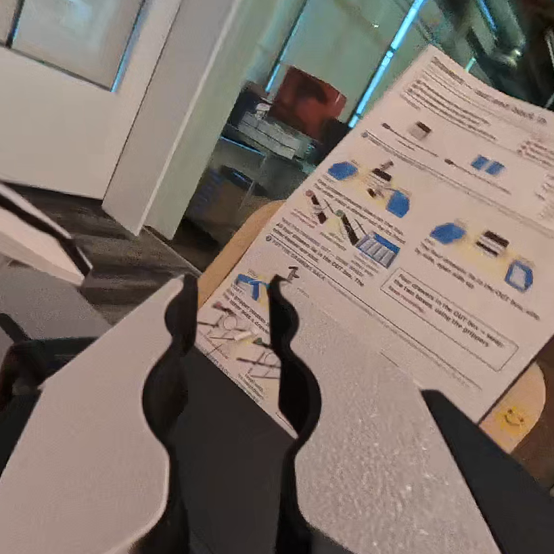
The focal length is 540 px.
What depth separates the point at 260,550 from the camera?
11.03 inches

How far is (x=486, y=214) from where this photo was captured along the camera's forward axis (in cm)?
53.2

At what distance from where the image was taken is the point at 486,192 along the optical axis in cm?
54.3

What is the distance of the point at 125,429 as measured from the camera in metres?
0.083

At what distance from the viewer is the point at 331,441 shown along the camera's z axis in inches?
3.25

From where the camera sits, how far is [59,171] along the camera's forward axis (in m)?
3.483
